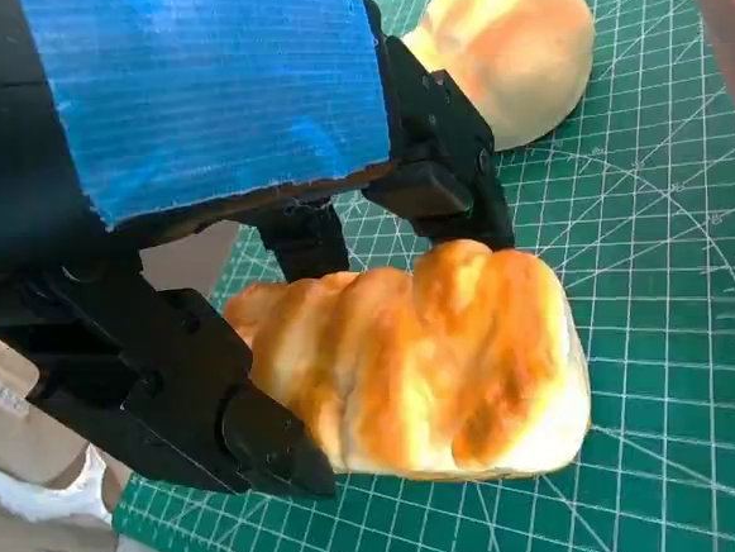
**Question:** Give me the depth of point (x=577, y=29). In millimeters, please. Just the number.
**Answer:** 170

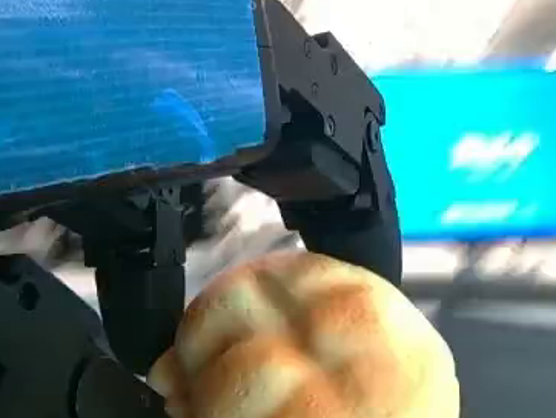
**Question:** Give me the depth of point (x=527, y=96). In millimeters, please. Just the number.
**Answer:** 1153

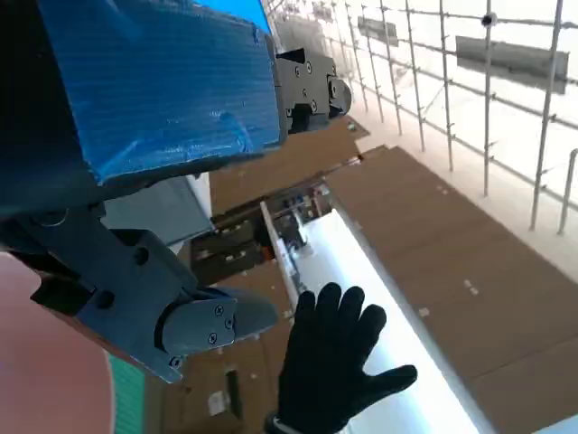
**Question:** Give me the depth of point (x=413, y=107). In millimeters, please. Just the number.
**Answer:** 3893

